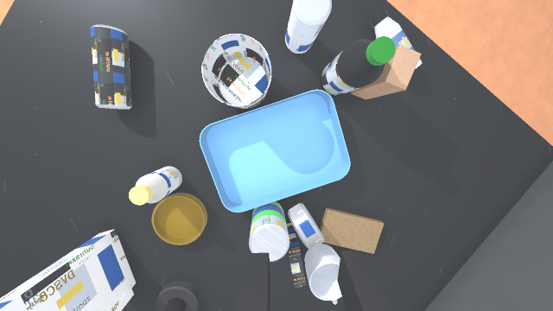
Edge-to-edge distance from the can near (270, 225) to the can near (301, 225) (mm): 8 mm
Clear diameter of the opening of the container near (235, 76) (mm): 101 mm
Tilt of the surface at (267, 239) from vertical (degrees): 90°
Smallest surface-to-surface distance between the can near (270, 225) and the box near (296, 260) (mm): 6 mm
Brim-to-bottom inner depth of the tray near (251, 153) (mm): 43 mm
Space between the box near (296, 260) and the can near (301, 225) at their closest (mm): 6 mm
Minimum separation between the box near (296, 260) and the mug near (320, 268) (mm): 11 mm
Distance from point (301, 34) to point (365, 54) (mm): 113 mm
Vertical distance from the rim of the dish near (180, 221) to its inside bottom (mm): 17 mm
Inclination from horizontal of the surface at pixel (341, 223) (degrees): 0°
